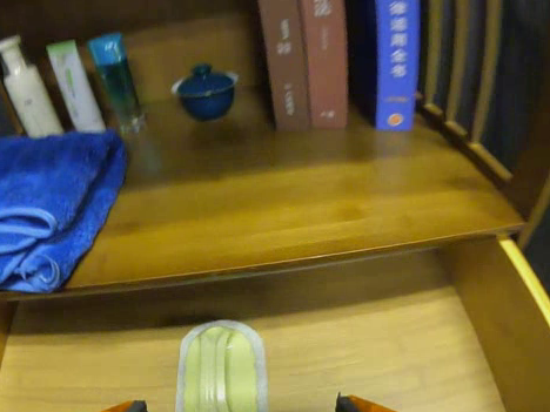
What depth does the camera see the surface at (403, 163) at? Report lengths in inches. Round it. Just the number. 13
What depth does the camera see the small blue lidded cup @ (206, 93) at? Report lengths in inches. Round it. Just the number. 16
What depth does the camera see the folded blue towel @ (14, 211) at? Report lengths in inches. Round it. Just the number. 9
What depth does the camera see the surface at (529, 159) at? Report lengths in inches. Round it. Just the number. 10
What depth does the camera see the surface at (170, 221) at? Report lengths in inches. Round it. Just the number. 12
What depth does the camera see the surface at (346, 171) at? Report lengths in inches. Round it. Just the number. 13
